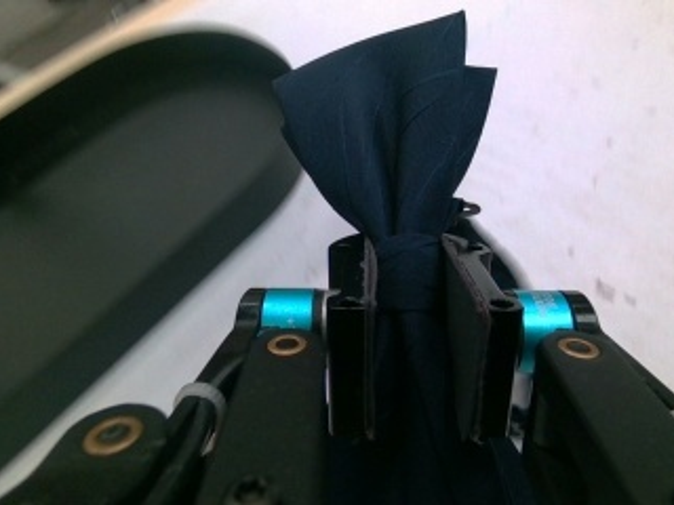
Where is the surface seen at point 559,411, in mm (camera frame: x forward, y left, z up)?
(59, -30, -21)

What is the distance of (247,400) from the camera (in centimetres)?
5.6

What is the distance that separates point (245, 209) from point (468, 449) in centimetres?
15.3

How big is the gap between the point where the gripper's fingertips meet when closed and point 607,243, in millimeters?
128

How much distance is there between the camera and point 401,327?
8.5 cm

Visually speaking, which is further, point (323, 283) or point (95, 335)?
point (323, 283)

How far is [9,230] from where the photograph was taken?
25.1 centimetres

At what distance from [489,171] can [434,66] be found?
0.477 feet

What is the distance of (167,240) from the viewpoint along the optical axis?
23.0 centimetres

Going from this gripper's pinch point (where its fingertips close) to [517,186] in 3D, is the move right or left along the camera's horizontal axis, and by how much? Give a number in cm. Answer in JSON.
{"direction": "right", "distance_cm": 7.1}

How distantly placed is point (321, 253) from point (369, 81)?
0.129 m

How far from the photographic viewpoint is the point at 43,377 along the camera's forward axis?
0.170 metres

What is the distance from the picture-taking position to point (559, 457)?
0.203 feet

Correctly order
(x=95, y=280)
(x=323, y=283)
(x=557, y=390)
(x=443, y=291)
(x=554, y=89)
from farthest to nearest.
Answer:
1. (x=554, y=89)
2. (x=95, y=280)
3. (x=323, y=283)
4. (x=443, y=291)
5. (x=557, y=390)

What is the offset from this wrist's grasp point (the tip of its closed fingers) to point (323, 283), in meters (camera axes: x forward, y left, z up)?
(0.090, 0.021, -0.006)

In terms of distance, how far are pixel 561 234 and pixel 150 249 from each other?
0.193 metres

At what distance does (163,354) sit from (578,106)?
23.8 centimetres

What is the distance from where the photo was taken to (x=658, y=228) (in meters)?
0.190

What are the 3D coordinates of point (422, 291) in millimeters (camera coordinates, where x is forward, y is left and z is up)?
(86, -16, -7)

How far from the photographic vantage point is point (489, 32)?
0.280 meters

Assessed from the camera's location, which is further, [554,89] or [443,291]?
[554,89]

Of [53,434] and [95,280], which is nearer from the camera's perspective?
[53,434]

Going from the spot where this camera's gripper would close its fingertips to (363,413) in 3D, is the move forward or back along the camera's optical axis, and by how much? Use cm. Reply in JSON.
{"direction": "back", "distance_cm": 3.5}

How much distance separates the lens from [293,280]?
0.676 feet

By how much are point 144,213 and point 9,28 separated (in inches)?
83.43

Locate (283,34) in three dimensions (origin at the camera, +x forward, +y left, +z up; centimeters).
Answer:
(31.1, 3.6, 14.8)

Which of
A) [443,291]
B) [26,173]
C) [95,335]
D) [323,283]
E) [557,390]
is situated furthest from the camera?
[26,173]
